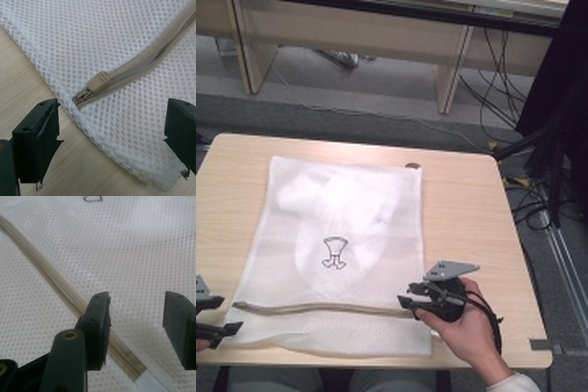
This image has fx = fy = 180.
Prompt: Work out how far pixel (35, 340) is from the camera's viewpoint.
Response: Its depth is about 0.170 metres.

Prompt: Tell me the distance from the viewpoint to the zipper tape at (49, 282).
Response: It's roughly 0.197 metres from the lens.

Prompt: Can you tell how much farther the camera is from pixel (2, 244) than from pixel (195, 346)?
Response: 0.170 metres farther.

